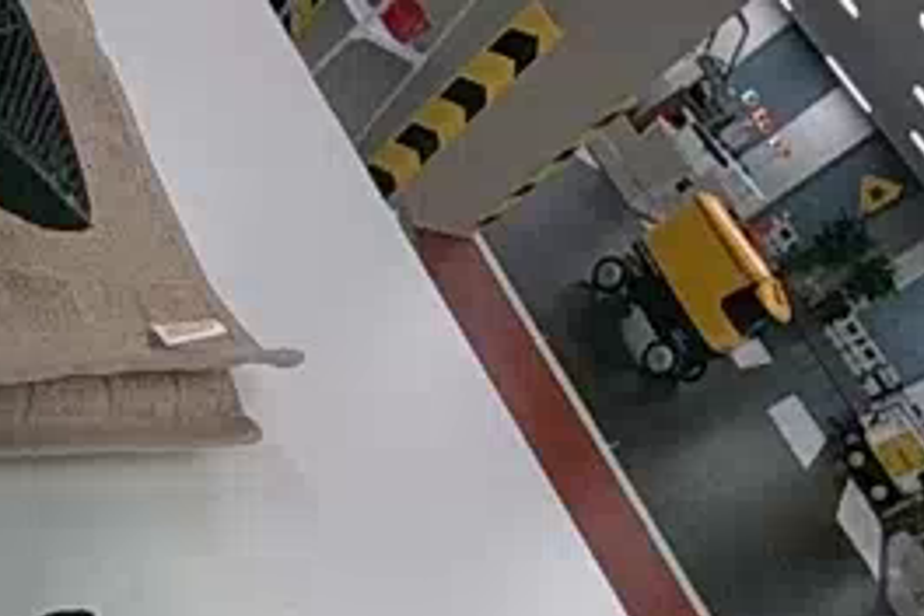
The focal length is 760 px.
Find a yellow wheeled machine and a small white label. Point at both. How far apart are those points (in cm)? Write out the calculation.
Yellow wheeled machine: at (694, 278), depth ≈ 379.8 cm
Small white label: at (176, 334), depth ≈ 31.7 cm
Difference in the image plane ≈ 173.3 cm
Depth difference = 379.8 - 31.7 = 348.1 cm
Total distance = √(difference in the image plane² + depth difference²) = √(173.3² + 348.1²) = 388.9 cm
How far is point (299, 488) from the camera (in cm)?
32.9
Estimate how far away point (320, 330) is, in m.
0.405
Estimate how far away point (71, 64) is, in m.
0.363
